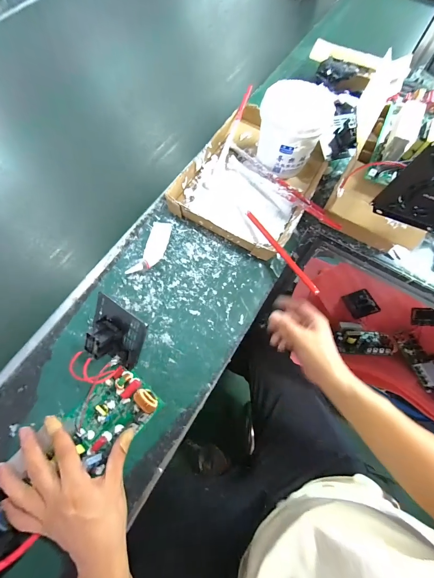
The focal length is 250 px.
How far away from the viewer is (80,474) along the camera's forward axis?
28.4cm

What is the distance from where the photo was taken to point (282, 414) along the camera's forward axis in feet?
1.785

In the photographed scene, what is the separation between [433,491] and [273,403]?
299 mm

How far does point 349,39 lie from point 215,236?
798 millimetres

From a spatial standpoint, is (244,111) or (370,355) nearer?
(244,111)

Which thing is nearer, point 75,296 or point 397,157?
point 397,157

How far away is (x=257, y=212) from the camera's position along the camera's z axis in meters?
0.490

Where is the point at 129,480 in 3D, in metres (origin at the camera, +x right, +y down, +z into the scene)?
(-0.117, 0.258, 0.334)

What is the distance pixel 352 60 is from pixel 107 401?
0.908m

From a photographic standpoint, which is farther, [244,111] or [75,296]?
[244,111]

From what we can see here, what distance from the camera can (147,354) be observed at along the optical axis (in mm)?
397

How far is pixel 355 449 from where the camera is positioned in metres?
0.459

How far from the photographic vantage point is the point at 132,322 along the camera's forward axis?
1.130 ft

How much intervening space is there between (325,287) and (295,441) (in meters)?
0.617

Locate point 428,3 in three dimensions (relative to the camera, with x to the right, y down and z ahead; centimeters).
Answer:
(73.2, -99.0, 85.7)

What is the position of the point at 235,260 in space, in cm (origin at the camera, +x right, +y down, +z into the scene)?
(3.4, -5.3, 45.9)

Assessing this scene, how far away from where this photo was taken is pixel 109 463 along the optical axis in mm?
313

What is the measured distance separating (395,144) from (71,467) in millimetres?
560

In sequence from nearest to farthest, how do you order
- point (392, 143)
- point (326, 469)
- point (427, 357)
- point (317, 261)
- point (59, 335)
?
1. point (392, 143)
2. point (59, 335)
3. point (326, 469)
4. point (427, 357)
5. point (317, 261)

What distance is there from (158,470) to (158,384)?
11.4 centimetres

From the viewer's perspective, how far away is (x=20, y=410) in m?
0.369

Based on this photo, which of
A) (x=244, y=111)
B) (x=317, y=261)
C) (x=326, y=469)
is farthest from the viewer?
(x=317, y=261)

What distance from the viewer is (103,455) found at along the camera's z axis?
1.087 ft
